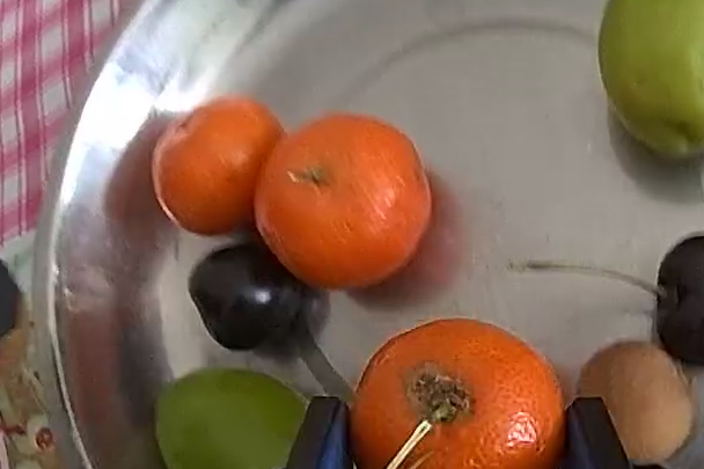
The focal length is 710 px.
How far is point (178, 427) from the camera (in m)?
0.150
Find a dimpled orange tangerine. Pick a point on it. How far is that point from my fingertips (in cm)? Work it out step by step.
Where the fingertips would meet: at (455, 431), depth: about 12.9 cm
Dimpled orange tangerine: at (460, 422), depth: about 10.7 cm
Forward = object depth - fingertip depth = 10.7 - 12.9 = -2.2 cm
Right of the fingertips: about 0.1 cm
Down from the fingertips: about -0.8 cm
Distance = sqrt(forward^2 + right^2 + down^2) = sqrt((-2.2)^2 + 0.1^2 + (-0.8)^2) = 2.3 cm
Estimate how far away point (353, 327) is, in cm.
17.5
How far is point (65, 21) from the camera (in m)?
0.240
